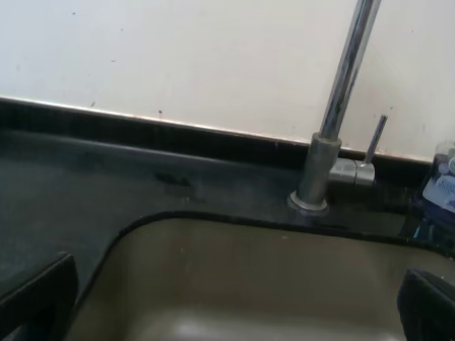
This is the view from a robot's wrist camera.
[request] Determine how far the end effector tips are from the faucet. (Unit: millimetres) Digits only.
[reply] 326
